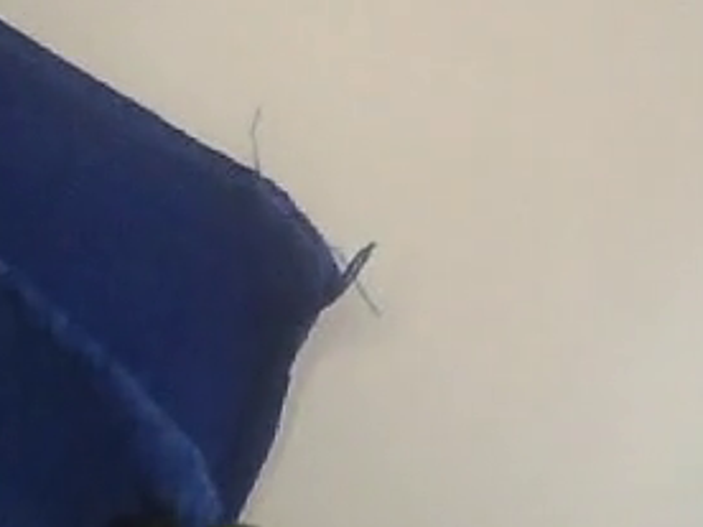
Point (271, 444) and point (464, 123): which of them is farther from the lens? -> point (464, 123)
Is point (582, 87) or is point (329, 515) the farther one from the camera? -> point (582, 87)
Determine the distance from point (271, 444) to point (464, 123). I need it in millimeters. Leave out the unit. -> 114
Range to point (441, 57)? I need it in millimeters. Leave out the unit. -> 377
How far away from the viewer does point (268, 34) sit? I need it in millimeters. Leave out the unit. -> 358
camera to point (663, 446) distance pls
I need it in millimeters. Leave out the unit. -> 360
